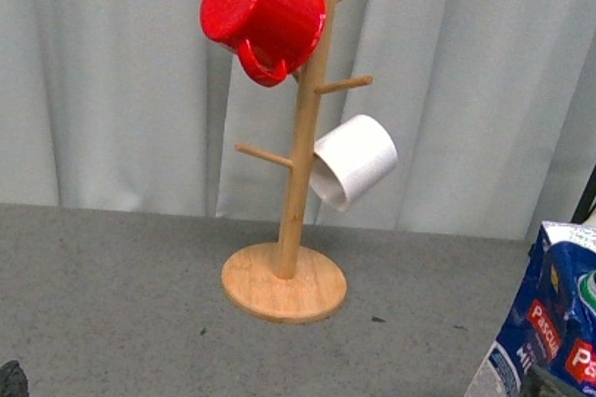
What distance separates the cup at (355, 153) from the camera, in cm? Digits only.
52.7
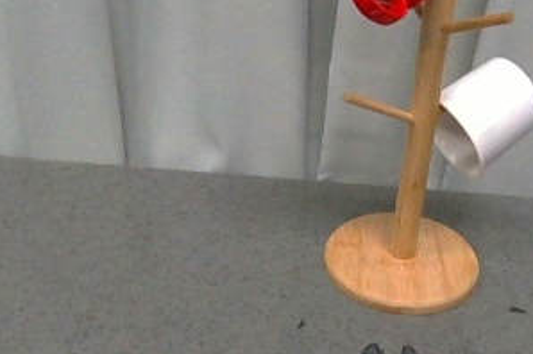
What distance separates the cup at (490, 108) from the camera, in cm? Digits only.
52.0
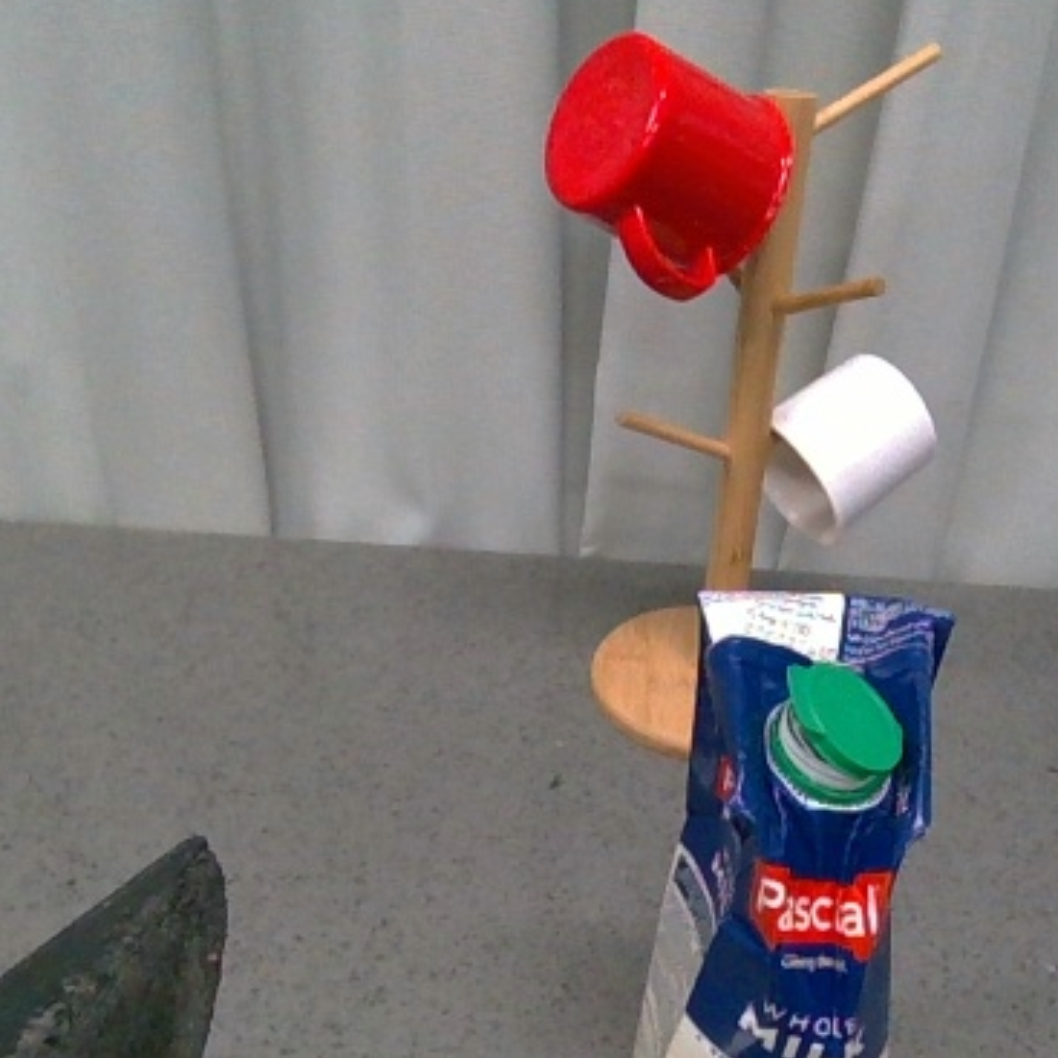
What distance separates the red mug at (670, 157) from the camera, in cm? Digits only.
41.1
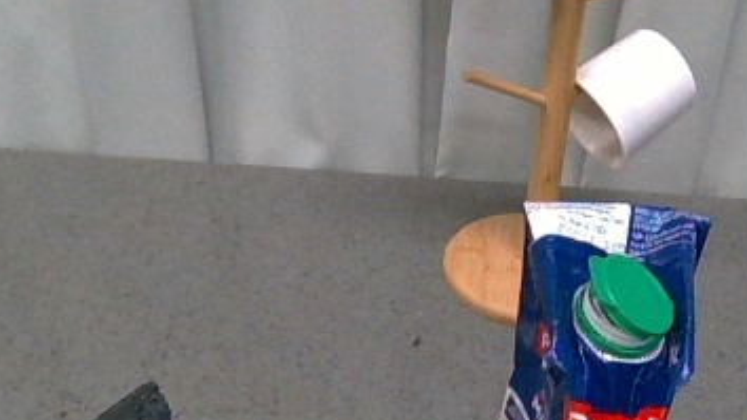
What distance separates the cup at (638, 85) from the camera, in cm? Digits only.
52.6
